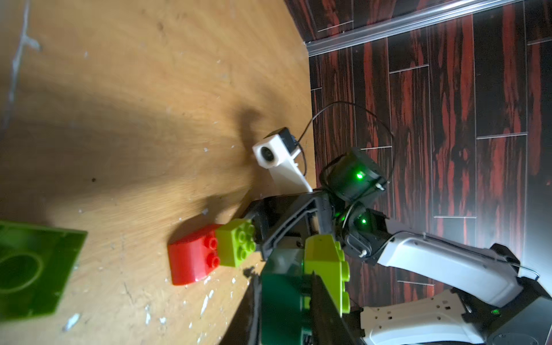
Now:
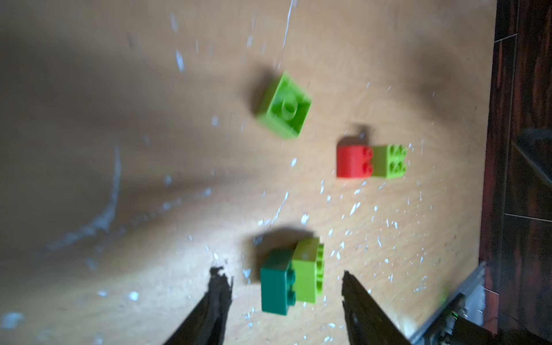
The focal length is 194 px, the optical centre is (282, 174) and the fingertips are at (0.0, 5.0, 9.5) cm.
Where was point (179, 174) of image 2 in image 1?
out of view
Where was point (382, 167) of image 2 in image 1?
[229, 256]
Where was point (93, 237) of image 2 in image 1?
out of view
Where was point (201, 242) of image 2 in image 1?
out of view
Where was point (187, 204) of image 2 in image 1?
out of view
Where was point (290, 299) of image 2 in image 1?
out of view
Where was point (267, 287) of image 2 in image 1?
out of view
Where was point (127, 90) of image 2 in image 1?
out of view
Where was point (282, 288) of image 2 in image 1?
out of view
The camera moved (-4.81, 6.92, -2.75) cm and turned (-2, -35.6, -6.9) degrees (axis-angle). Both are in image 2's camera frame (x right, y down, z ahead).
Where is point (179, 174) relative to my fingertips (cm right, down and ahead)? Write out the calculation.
Match in image 1: out of view, so can't triangulate
Depth ≈ 12.9 cm
Right of the camera = (x - centre x) · depth / focal length = (179 - 282) · 12.9 / 194 = -6.8 cm
Down from the camera = (y - centre y) · depth / focal length = (174 - 174) · 12.9 / 194 = 0.0 cm
Offset = (right, down, depth) - fingertips = (-6.8, 0.0, 12.9) - (0.0, 5.0, 9.5) = (-6.8, -5.0, 3.4) cm
Would closing now pinch that exact spot? no
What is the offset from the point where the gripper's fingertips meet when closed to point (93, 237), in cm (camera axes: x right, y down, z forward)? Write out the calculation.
Match in image 1: out of view, so can't triangulate
Depth ≈ 10.8 cm
Right of the camera ≈ -10.6 cm
Down from the camera ≈ 3.3 cm
Offset = (right, down, depth) - fingertips = (-10.6, 3.3, 10.8) - (0.0, 5.0, 9.5) = (-10.6, -1.7, 1.3) cm
Would closing now pinch that exact spot? no
